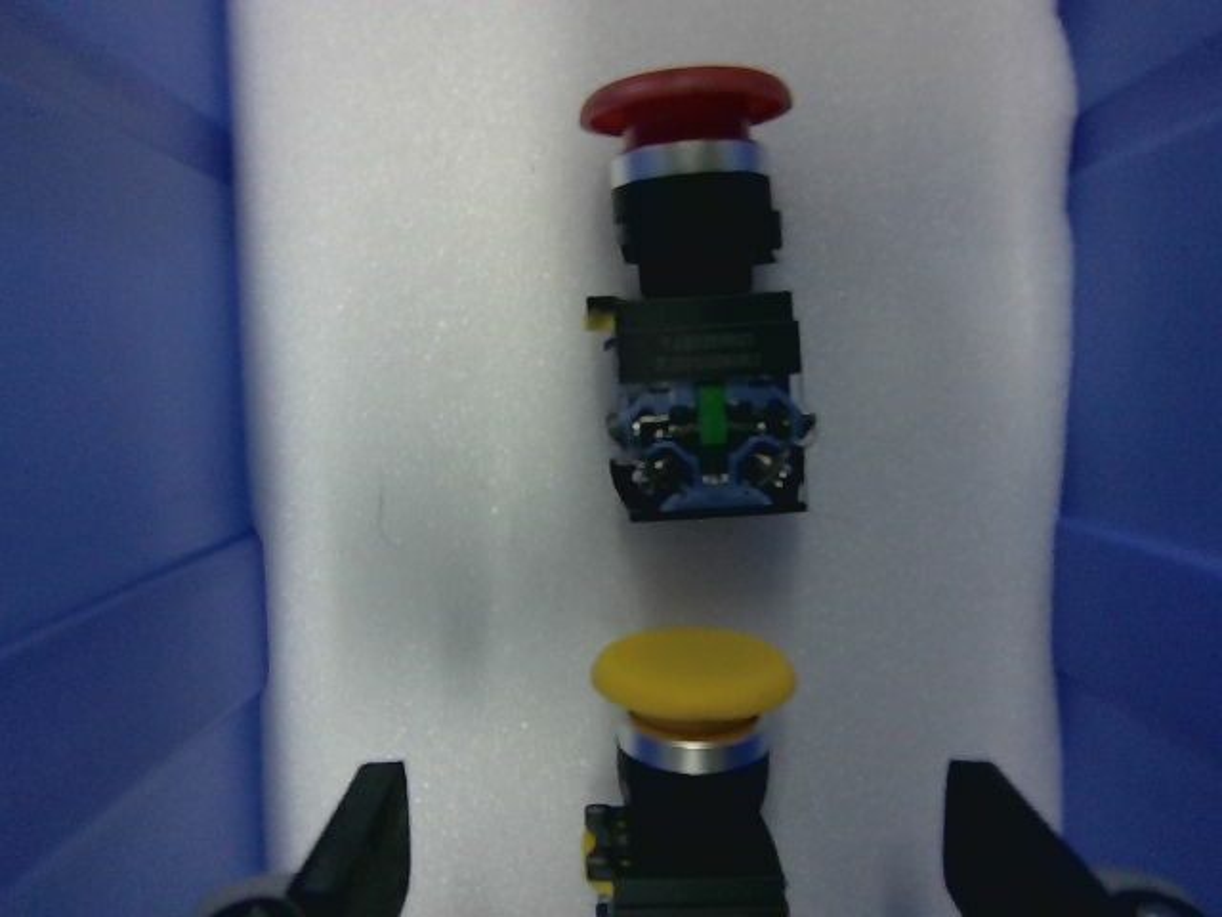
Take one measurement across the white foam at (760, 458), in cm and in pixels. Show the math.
Actual size ≈ 16.9 cm
Endpoints: (256, 458), (1058, 458)
Size in pixels = 1058 − 256 = 802 px
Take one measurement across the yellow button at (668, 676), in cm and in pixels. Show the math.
Actual size ≈ 4.0 cm
Endpoints: (592, 676), (795, 676)
Size in pixels = 795 − 592 = 203 px
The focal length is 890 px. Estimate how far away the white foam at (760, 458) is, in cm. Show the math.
Distance = focal length × actual size ÷ size in pixels = 890 × 16.9 ÷ 802 = 18.8 cm
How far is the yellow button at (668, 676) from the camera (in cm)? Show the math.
Distance = focal length × actual size ÷ size in pixels = 890 × 4.0 ÷ 203 = 17.5 cm
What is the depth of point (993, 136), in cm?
18.3
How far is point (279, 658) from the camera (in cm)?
18.9
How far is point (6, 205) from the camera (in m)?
0.117
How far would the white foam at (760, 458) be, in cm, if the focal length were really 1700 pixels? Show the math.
Distance = focal length × actual size ÷ size in pixels = 1700 × 16.9 ÷ 802 = 35.8 cm
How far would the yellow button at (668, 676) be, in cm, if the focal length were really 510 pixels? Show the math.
Distance = focal length × actual size ÷ size in pixels = 510 × 4.0 ÷ 203 = 10.0 cm
